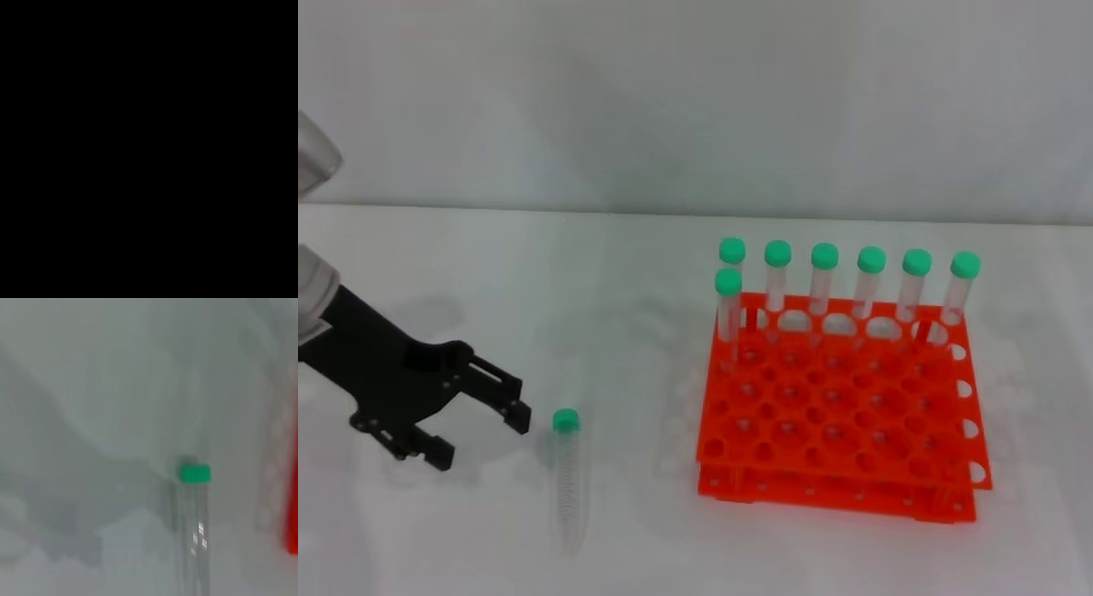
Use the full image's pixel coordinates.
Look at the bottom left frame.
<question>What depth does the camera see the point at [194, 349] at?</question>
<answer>about 281 mm</answer>
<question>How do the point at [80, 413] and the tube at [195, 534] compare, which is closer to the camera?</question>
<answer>the point at [80, 413]</answer>
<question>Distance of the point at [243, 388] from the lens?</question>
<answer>about 312 mm</answer>
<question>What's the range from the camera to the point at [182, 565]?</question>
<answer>about 283 mm</answer>
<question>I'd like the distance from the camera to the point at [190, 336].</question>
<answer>about 278 mm</answer>
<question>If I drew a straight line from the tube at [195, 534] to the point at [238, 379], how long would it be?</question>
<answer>about 128 mm</answer>
